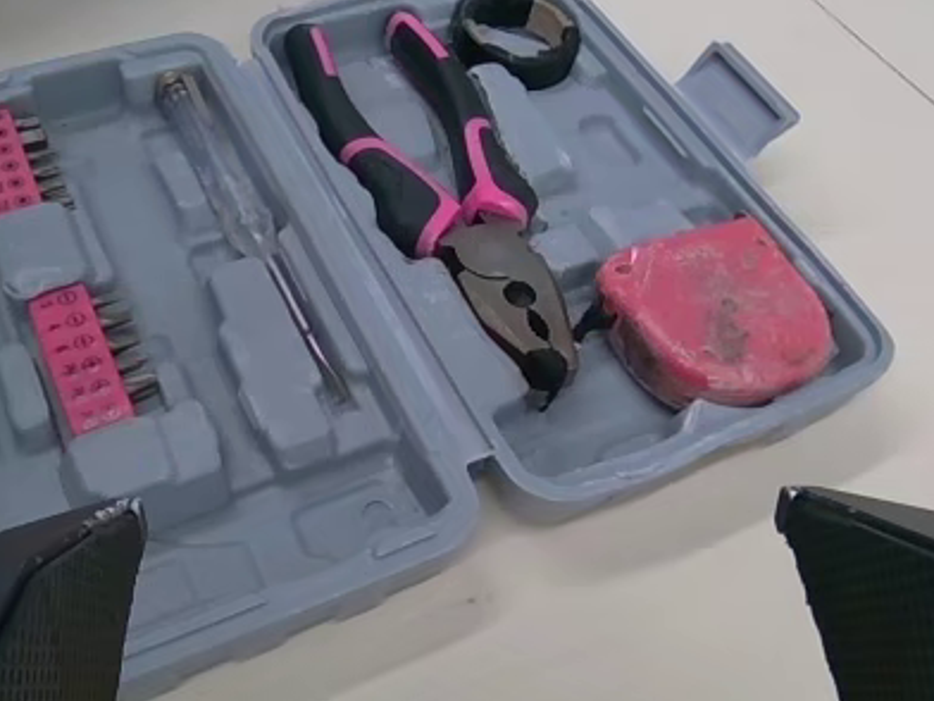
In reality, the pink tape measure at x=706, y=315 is 2.3 in wide.
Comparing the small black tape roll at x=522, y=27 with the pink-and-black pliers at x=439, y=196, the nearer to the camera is the pink-and-black pliers.
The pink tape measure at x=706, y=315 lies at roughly 10.0 in from the camera.
